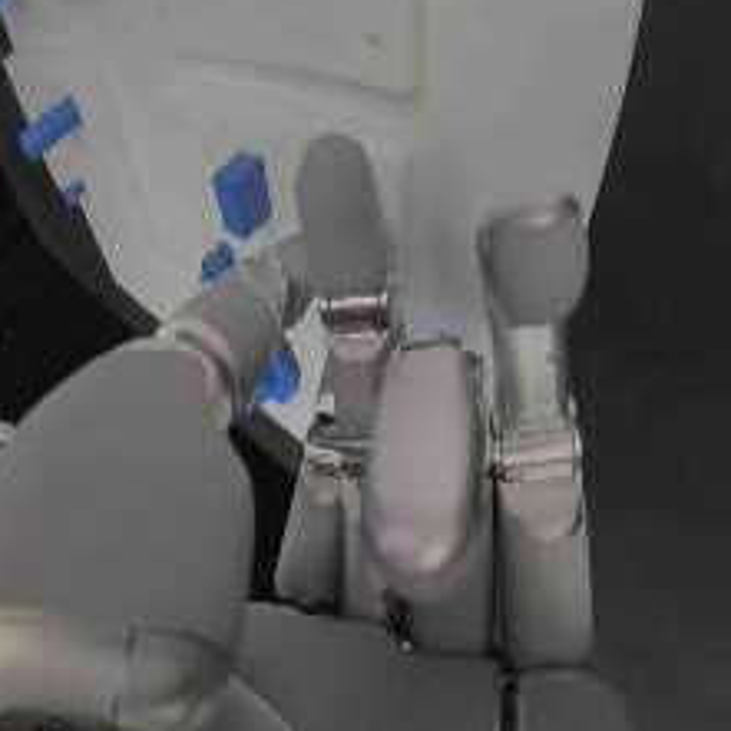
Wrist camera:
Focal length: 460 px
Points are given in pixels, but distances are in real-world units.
How much distance lies between the spot at pixel 4,382 and the spot at pixel 28,342, point to point? No need to be exact. about 10 cm
how far apart the spot at pixel 640,610 and the spot at pixel 196,167
No need to be exact. about 29 cm
Give the 3D distance separating the spot at pixel 587,110 and the spot at pixel 183,133. No need to be exact. about 17 cm
Give me the range from the camera to the spot at pixel 587,110. No need to be exact. about 10 cm
Compared with the spot at pixel 28,342, is the spot at pixel 269,147 farther from the camera? Reply YES or NO. NO
Distance of the spot at pixel 4,382 from the lens? No need to be exact. about 87 cm
i need the depth for the spot at pixel 183,133
No need to be exact. about 19 cm
